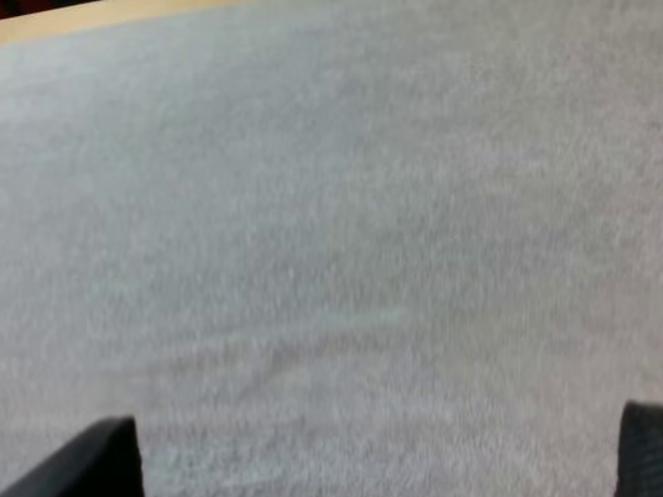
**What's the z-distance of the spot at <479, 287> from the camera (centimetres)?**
~42.9 cm.

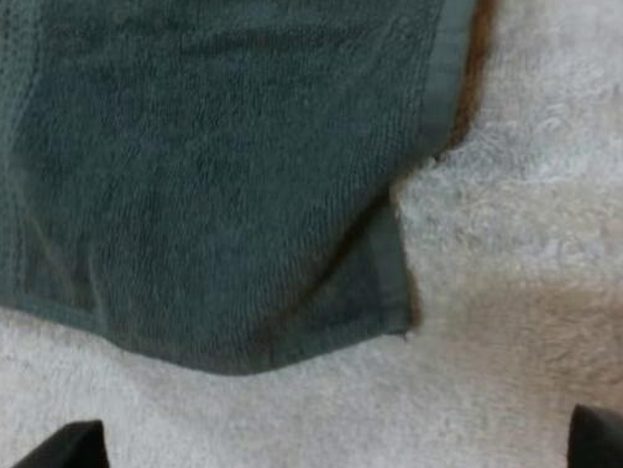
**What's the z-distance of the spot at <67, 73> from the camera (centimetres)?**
~36.4 cm.

